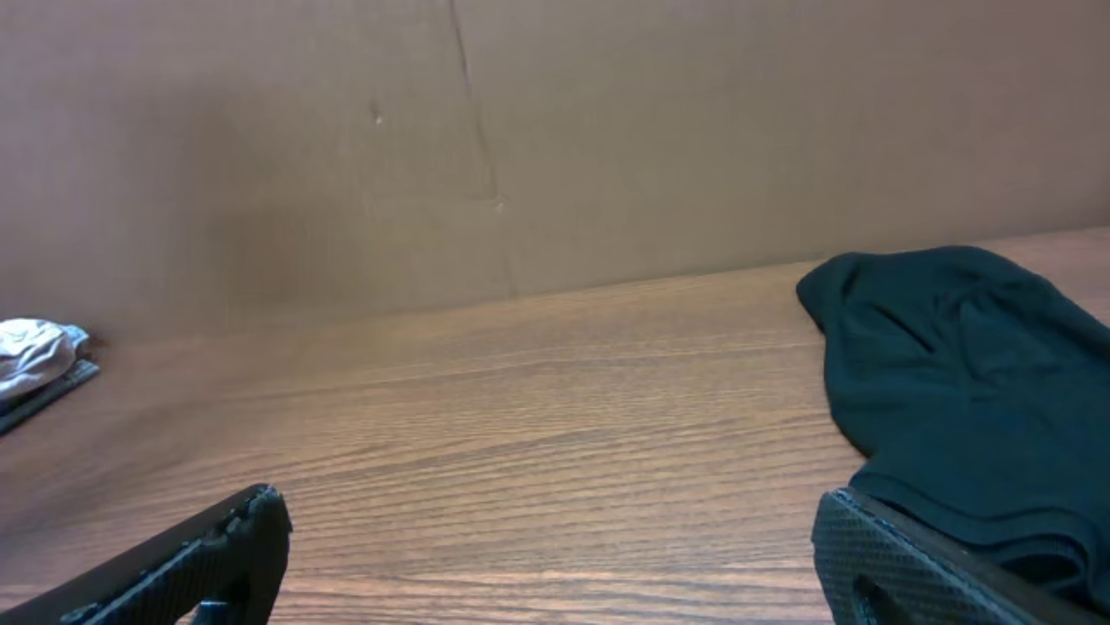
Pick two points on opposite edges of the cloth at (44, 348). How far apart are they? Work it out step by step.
Real span ≈ 6.8 cm
Edge pixels: (44, 322), (44, 384)
Span in the image = 384 − 322 = 62 px
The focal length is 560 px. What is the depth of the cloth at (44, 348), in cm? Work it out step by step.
Distance from the camera = focal length × real span ÷ span in the image = 560 × 6.8 ÷ 62 = 61.4 cm
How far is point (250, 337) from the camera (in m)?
0.695
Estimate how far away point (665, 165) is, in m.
0.567
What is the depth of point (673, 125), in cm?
54.6
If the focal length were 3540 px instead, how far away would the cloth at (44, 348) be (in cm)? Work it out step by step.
Distance from the camera = focal length × real span ÷ span in the image = 3540 × 6.8 ÷ 62 = 388.3 cm
